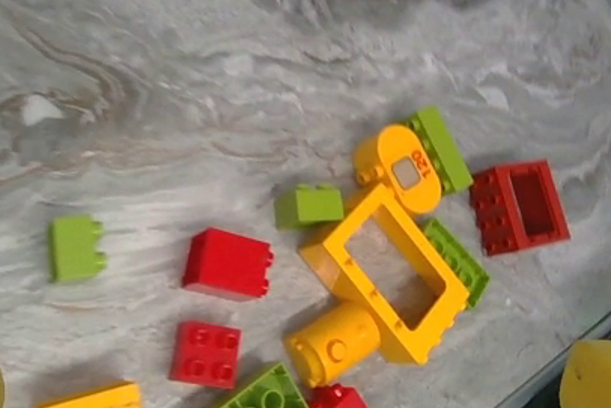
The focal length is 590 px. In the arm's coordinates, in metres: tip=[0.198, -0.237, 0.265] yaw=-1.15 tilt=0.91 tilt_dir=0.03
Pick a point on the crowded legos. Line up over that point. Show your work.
Crowded legos: at (227, 264)
Spot straight below the gripper: (70, 380)
Error right in the picture ≈ 0.073 m
Error up in the picture ≈ 0.060 m
Picture right, in the arm's axes = (cos(yaw), sin(yaw)) = (cos(-1.15), sin(-1.15)) = (0.408, -0.913)
Picture up, in the arm's axes = (-sin(yaw), cos(yaw)) = (0.913, 0.408)
Move = error right * picture right + error up * picture up = 0.073 * (0.408, -0.913) + 0.060 * (0.913, 0.408) = (0.085, -0.042) m
New position = tip + move = (0.198, -0.237) + (0.085, -0.042) = (0.283, -0.279) m
Length of the move = sqrt(0.085^2 + (-0.042)^2) = 0.095 m
Lined up before the move (within 0.02 m)? 0.095 >= 0.02, so no
